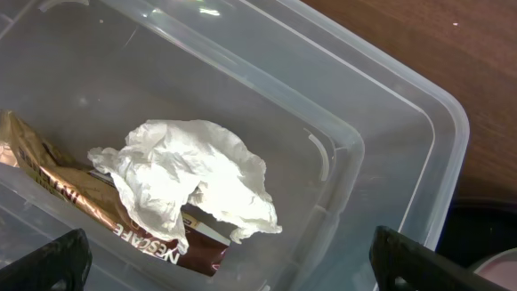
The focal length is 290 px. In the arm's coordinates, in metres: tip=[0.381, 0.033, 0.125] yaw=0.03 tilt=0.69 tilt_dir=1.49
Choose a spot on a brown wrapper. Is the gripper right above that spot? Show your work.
Brown wrapper: at (21, 149)
Spot straight below the gripper: (217, 225)
Offset right in the image ≈ -0.129 m
Offset up in the image ≈ 0.047 m
Image right, in the arm's axes = (cos(yaw), sin(yaw)) = (cos(0.03), sin(0.03)) = (1.000, 0.030)
Image up, in the arm's axes = (-sin(yaw), cos(yaw)) = (-0.030, 1.000)
Move = offset right × image right + offset up × image up = -0.129 × (1.000, 0.030) + 0.047 × (-0.030, 1.000) = (-0.130, 0.043) m
Target = tip + move = (0.381, 0.033) + (-0.130, 0.043) = (0.251, 0.076) m
Distance to move = √((-0.130)² + 0.043²) = 0.137 m
Lined up (within 0.02 m)? 0.137 ≥ 0.02, so no
